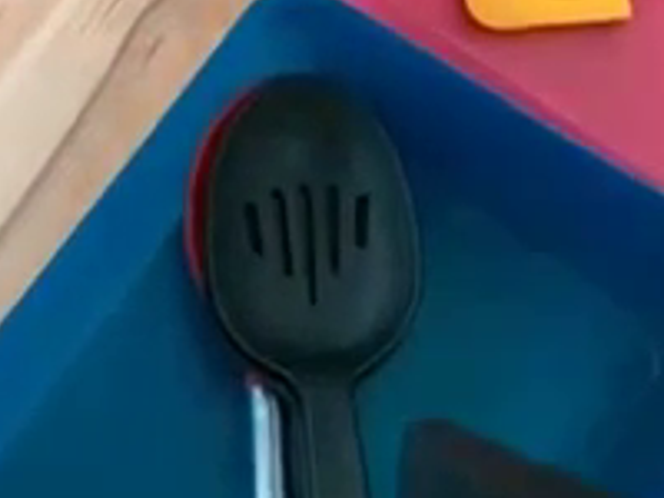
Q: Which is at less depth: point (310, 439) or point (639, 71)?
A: Point (310, 439).
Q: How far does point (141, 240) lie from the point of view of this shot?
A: 14.8 inches.
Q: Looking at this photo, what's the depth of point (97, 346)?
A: 14.8 inches.
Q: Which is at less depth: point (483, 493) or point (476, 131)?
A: Point (483, 493).
